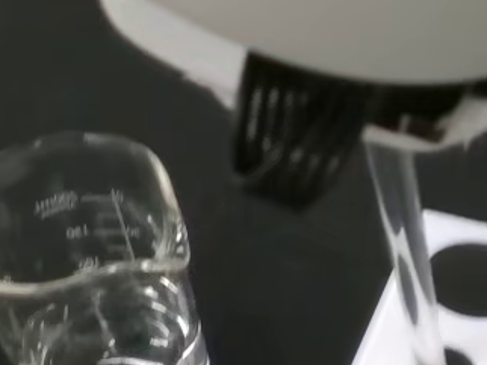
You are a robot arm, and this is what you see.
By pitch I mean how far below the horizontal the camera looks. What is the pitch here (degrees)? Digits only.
42
